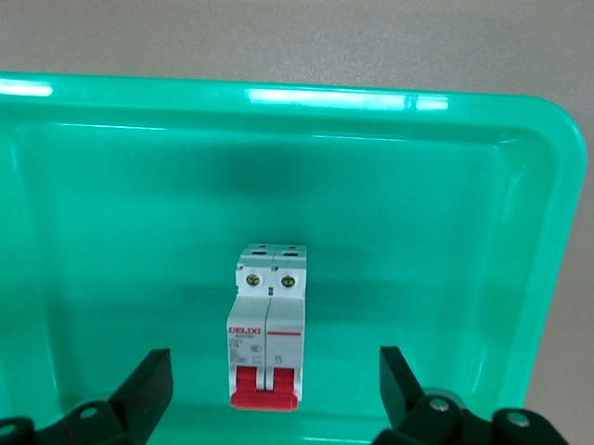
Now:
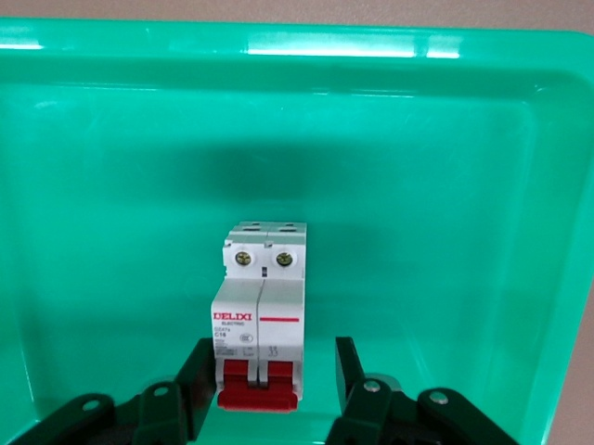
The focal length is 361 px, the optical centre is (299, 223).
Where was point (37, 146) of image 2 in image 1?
[70, 175]
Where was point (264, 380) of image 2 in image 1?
[270, 384]
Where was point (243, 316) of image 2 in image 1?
[254, 330]
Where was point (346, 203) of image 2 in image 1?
[341, 229]
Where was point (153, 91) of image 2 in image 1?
[175, 130]
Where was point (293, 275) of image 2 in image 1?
[295, 295]
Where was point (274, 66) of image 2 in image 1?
[282, 116]
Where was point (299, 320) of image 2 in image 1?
[300, 334]
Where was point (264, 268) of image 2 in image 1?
[270, 288]
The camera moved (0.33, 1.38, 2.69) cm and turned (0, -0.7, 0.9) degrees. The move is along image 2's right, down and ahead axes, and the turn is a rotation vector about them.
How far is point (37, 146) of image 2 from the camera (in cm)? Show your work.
Match in image 1: (70, 175)
Lens distortion: small
Corrected for the turn = (70, 175) rotated by (0, 0.7, -0.9) degrees = (75, 179)
Parallax in x = 75 - 37 = 38 px
Pixels from centre = 75 - 299 = -224 px
Depth = (focal length * move right - pixels from centre * move ahead) / parallax = (361 * 0.33 - (-224) * 2.69) / 38 = (119.13 - (-602.56)) / 38 = 721.69 / 38 = 19.0 cm
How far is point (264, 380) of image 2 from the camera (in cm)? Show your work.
Match in image 1: (270, 384)
Lens distortion: small
Corrected for the turn = (270, 384) rotated by (0, 0.7, -0.9) degrees = (277, 384)
Parallax in x = 277 - 264 = 13 px
Pixels from centre = 277 - 299 = -22 px
Depth = (focal length * move right - pixels from centre * move ahead) / parallax = (361 * 0.33 - (-22) * 2.69) / 13 = (119.13 - (-59.18)) / 13 = 178.31 / 13 = 13.7 cm
